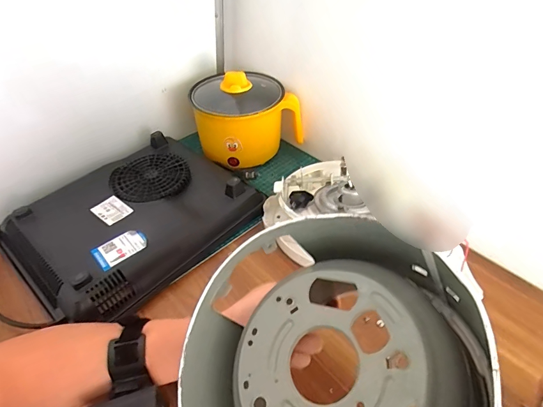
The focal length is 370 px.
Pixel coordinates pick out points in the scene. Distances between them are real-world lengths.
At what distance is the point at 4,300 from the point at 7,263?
0.290ft

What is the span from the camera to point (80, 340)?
14.73 inches

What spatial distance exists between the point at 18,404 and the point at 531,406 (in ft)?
1.694

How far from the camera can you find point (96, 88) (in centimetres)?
43.4

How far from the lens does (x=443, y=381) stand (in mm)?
226

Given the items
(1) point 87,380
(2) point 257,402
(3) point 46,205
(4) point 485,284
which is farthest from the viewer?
(3) point 46,205

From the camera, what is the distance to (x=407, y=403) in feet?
0.706

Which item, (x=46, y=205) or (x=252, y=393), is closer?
(x=252, y=393)

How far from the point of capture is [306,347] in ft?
1.221

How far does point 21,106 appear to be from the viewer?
1.280 feet

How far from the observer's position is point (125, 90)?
49.1cm

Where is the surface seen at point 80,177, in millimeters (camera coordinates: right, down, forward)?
(-321, -43, 616)

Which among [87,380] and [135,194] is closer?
[87,380]

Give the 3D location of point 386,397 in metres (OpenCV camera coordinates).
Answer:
(0.070, 0.118, 0.222)

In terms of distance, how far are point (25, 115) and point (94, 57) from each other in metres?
0.119

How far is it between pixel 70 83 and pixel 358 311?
36.6 cm

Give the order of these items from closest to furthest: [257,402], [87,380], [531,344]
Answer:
[257,402]
[87,380]
[531,344]

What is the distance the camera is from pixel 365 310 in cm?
25.7

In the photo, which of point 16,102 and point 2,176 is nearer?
point 16,102

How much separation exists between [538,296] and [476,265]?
0.082 metres

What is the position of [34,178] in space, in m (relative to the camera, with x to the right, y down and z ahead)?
(-0.357, -0.038, 0.551)

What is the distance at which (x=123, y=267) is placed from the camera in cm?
49.1

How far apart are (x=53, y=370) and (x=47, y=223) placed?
10.43 inches
